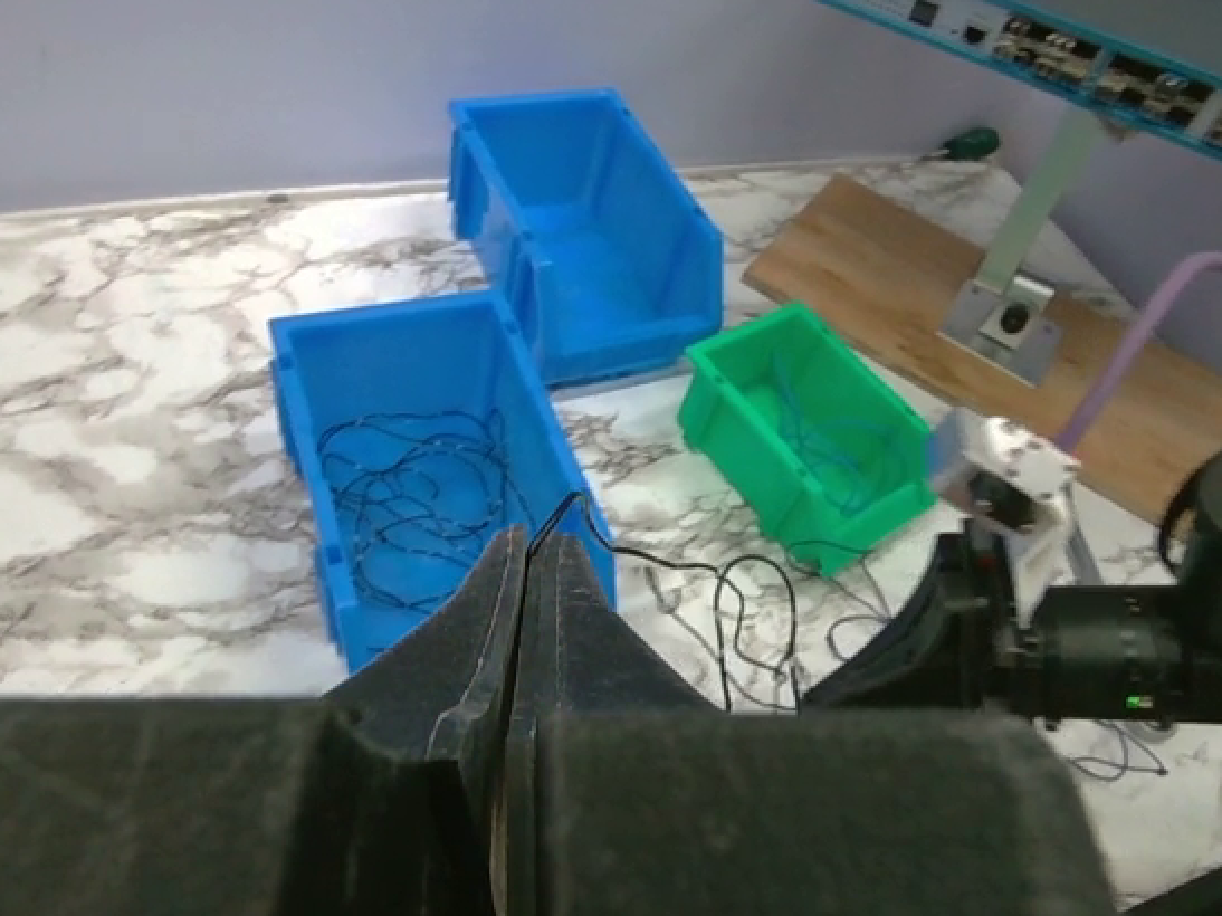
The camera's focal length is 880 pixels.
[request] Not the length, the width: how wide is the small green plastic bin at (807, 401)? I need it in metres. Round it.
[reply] I'd estimate 0.13 m.
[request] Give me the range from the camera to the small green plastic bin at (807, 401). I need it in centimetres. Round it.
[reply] Looks like 70 cm.
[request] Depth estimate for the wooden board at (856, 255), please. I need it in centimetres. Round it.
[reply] Around 84 cm.
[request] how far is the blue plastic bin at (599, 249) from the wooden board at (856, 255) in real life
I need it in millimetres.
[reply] About 253 mm apart.
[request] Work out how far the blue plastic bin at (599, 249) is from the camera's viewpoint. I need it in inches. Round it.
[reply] I'd say 31 in.
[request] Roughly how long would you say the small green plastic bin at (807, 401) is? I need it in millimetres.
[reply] 186 mm end to end.
